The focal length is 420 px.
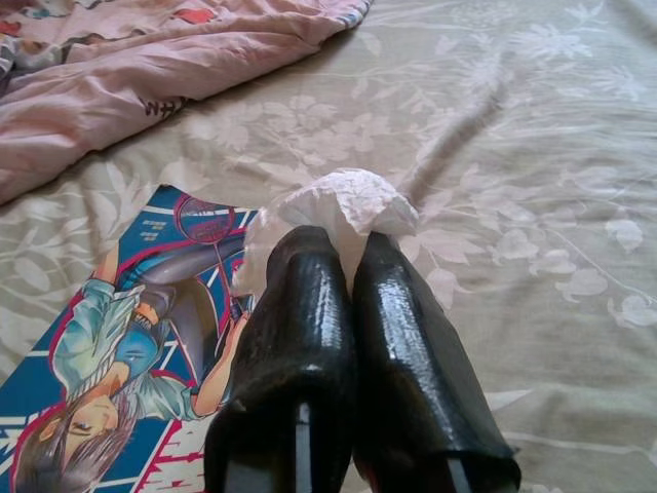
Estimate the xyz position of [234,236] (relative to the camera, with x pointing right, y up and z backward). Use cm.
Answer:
(-6.5, 0.4, -29.0)

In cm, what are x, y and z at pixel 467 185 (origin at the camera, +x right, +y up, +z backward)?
(10.8, 4.4, -32.1)

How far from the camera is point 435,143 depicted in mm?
361

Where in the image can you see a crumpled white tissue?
(339,206)

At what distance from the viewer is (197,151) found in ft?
1.264

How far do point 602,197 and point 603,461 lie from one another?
0.187 m

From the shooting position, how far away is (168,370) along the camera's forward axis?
225 millimetres

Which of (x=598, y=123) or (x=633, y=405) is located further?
(x=598, y=123)

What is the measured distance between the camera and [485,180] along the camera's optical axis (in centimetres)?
32.3

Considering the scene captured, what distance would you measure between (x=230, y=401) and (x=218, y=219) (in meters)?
0.250

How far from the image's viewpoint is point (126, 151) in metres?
0.392

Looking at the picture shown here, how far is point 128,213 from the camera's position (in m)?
0.332

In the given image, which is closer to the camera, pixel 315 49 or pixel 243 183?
pixel 243 183

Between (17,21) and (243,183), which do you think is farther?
(17,21)

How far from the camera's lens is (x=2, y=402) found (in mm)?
213

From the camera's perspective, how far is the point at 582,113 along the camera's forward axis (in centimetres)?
36.9

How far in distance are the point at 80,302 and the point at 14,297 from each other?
6.7 centimetres
